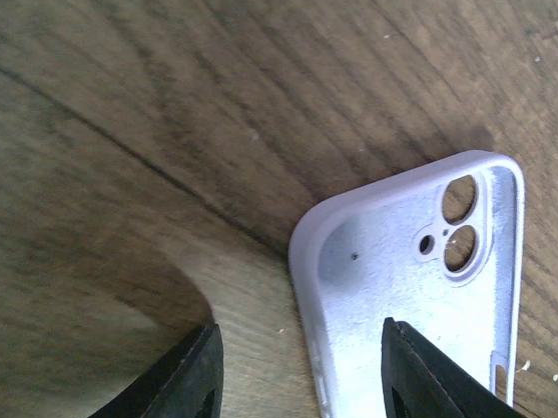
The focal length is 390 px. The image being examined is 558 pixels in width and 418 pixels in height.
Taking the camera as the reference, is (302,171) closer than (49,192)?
No

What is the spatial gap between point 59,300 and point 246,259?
0.040 m

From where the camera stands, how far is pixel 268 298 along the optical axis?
0.335 feet

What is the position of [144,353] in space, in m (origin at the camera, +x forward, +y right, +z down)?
(0.092, -0.031, 0.033)

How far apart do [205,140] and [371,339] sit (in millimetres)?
79

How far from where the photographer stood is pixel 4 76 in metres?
0.067

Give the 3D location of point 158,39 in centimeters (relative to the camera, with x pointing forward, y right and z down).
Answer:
(7.5, -2.3, -3.2)

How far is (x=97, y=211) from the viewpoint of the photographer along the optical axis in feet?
0.259

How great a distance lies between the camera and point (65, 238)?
0.078 metres

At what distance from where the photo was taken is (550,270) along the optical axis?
0.517 feet

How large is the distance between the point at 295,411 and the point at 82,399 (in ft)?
0.194

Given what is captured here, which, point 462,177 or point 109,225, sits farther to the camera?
point 462,177

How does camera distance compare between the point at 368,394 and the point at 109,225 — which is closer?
the point at 109,225

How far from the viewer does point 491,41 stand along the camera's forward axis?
10.9 centimetres

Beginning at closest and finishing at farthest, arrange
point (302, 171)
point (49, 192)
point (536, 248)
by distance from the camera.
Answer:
1. point (49, 192)
2. point (302, 171)
3. point (536, 248)

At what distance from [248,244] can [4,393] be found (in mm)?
57

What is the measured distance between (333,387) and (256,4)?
10.3 centimetres

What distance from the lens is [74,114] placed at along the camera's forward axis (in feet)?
0.239

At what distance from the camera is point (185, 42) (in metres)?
0.077

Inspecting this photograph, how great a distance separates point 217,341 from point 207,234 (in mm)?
27

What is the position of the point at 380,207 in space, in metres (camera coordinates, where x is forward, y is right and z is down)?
(0.105, 0.027, 0.000)

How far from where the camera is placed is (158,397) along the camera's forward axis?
61 mm

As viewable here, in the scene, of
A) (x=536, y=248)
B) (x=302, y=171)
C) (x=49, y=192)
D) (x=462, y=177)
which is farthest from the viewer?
(x=536, y=248)
